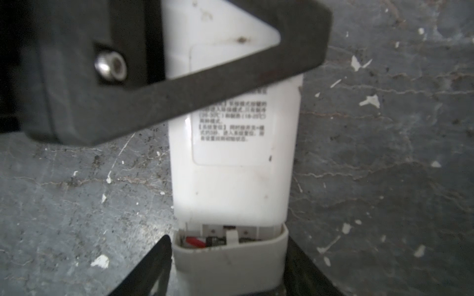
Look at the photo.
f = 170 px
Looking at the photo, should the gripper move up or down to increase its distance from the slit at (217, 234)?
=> down
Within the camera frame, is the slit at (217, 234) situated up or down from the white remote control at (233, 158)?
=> down
